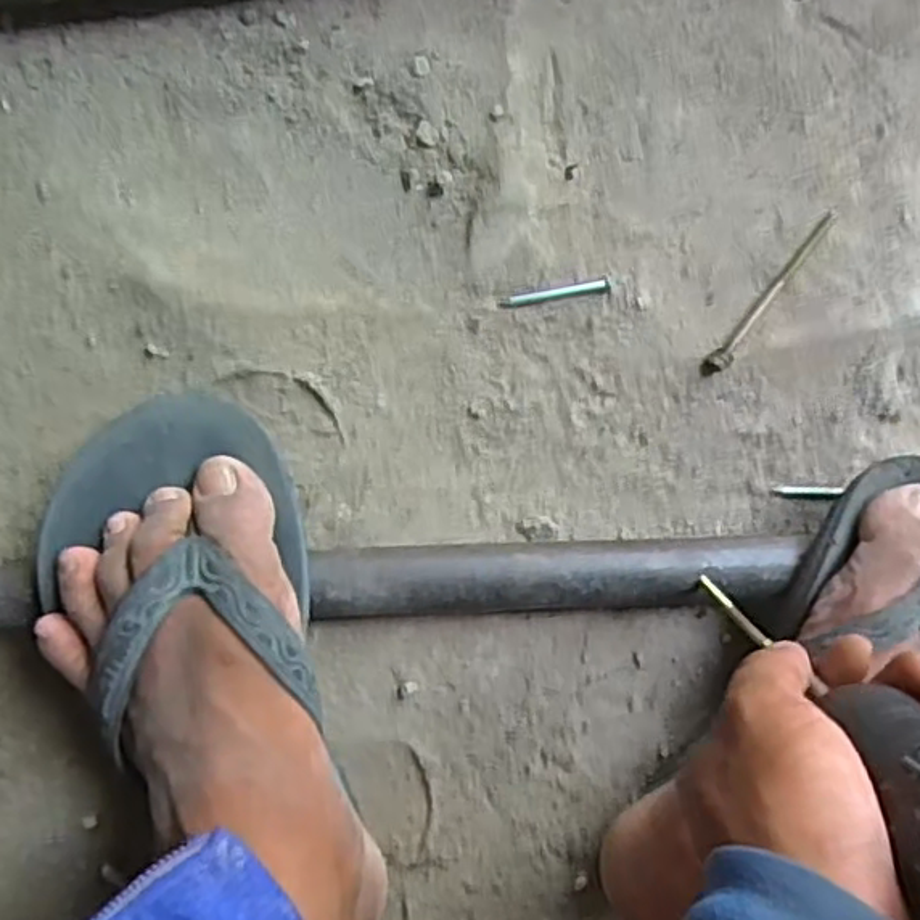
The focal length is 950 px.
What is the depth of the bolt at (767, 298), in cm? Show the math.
Opposite edges: (835, 215), (703, 377)
Actual size ~ 9.8 cm
Size in pixels = sqrt((835 - 703)**2 + (377 - 215)**2) = 209 px
Distance = focal length * actual size / size in pixels = 950 * 9.8 / 209 = 44.5 cm
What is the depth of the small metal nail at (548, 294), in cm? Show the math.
Opposite edges: (499, 305), (611, 284)
Actual size ~ 5.2 cm
Size in pixels = sqrt((611 - 499)**2 + (305 - 284)**2) = 114 px
Distance = focal length * actual size / size in pixels = 950 * 5.2 / 114 = 43.3 cm
